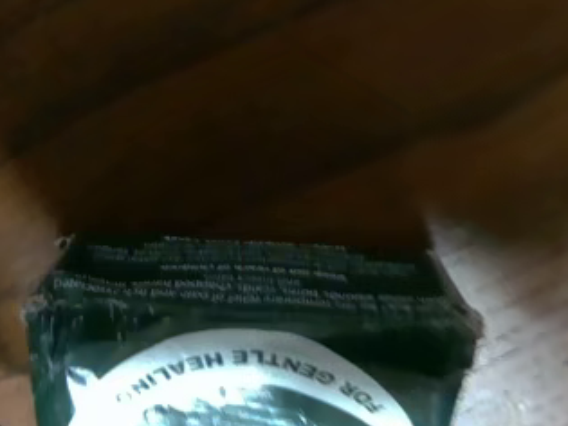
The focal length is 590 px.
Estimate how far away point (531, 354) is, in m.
0.12
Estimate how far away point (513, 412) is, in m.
0.12
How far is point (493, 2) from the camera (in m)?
0.09
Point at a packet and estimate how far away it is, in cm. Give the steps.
Position in the image: (249, 363)
Opposite edges: (36, 407), (453, 407)
Span in the image = 453 - 36 = 417 px
Actual span: about 6.0 cm
Distance from the camera = focal length * actual span / span in the image = 590 * 6.0 / 417 = 8.5 cm
